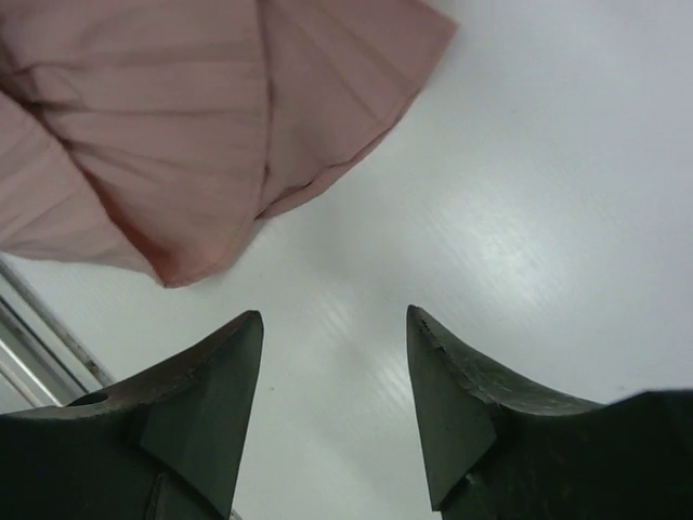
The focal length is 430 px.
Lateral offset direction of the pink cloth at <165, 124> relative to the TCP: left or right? left
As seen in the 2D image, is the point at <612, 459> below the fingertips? yes
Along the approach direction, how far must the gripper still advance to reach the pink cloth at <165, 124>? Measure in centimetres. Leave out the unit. 13.2
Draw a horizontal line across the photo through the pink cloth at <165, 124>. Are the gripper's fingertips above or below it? below
